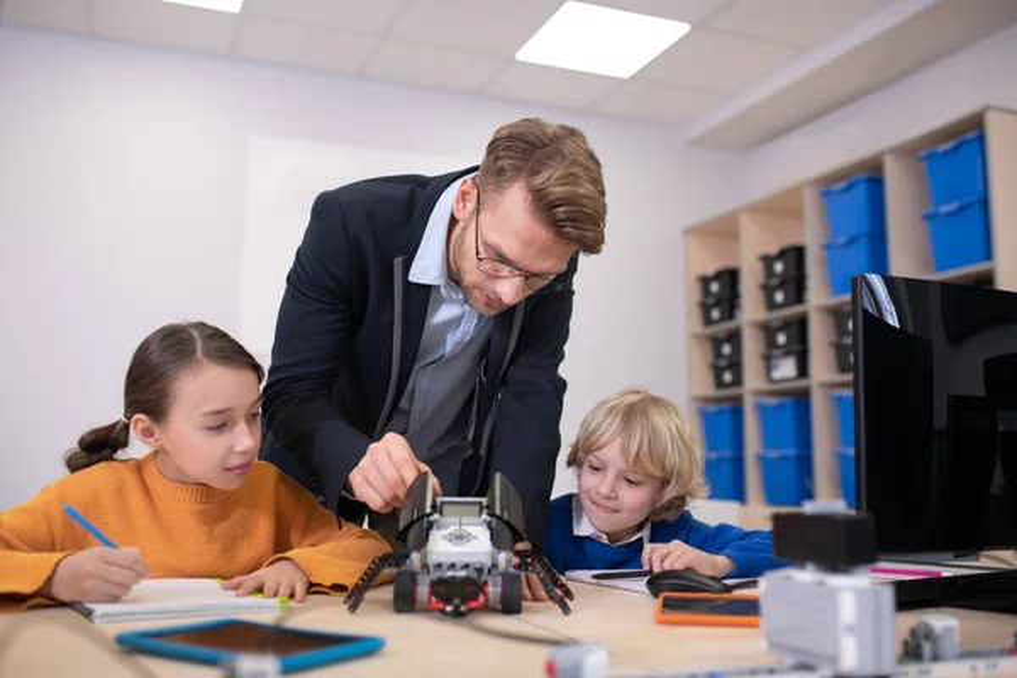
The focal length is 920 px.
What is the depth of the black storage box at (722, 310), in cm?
437.3
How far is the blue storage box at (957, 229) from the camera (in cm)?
312.0
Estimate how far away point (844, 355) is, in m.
3.607
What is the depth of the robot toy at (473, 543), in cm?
94.6
